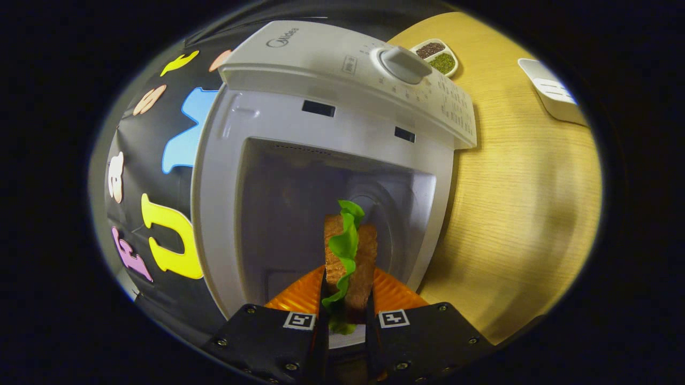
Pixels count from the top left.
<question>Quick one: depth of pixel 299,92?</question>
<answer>3.4 in</answer>
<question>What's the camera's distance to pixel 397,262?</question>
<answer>7.6 in</answer>
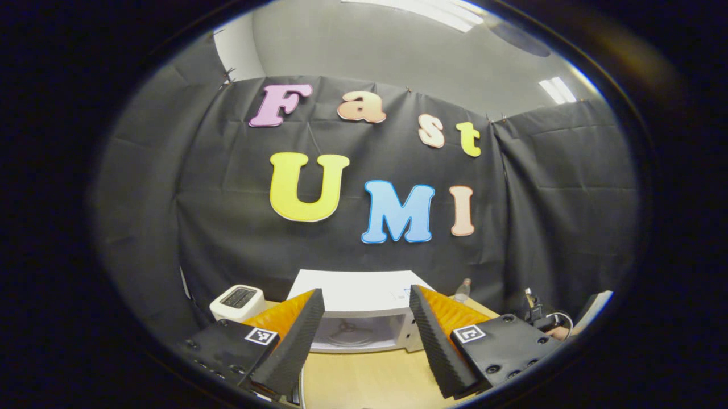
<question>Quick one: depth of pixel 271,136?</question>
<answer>28.2 in</answer>
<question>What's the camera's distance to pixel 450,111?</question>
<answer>36.9 in</answer>
